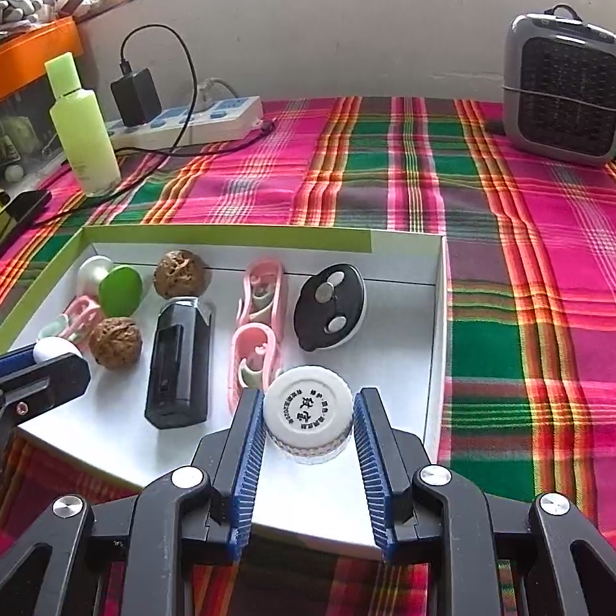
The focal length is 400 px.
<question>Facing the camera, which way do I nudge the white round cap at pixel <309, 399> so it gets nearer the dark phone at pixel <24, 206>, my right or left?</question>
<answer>Right</answer>
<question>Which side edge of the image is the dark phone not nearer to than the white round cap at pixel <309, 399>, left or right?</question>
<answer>Right</answer>
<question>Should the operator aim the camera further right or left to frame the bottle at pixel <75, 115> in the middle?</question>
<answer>Left</answer>
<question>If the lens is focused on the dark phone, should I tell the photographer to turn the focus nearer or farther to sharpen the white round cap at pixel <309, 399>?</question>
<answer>Nearer</answer>
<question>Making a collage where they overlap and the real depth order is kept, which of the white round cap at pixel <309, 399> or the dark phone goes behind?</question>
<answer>The dark phone</answer>
